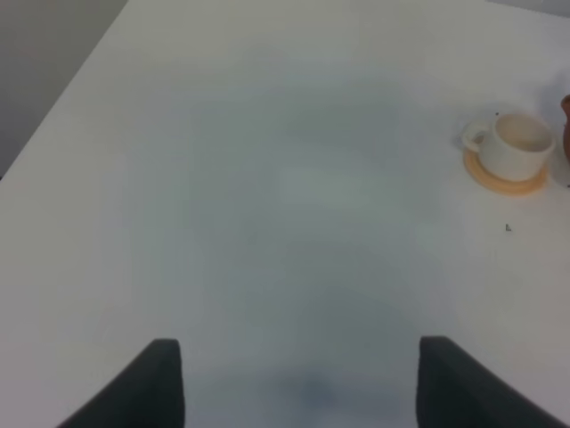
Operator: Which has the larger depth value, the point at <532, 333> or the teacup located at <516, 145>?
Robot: the teacup located at <516, 145>
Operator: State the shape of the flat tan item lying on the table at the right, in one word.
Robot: Round
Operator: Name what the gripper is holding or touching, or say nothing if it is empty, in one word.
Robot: Nothing
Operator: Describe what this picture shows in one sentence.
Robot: A white cup sits on a round tan coaster or saucer near the right side of a pale tabletop, with a reddish-brown object partly visible at the right edge and two dark gripper fingers at the bottom.
